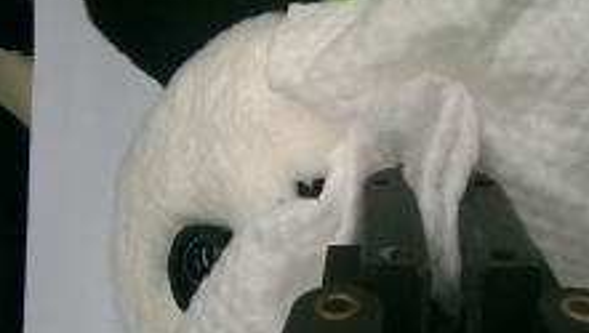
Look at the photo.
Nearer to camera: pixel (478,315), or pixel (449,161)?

pixel (478,315)

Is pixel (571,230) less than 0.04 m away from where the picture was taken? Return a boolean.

false

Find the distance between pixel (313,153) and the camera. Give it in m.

0.110

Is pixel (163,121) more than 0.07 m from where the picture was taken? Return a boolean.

true

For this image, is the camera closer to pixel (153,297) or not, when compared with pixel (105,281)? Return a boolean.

true

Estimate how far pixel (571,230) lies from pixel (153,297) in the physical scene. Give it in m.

0.096

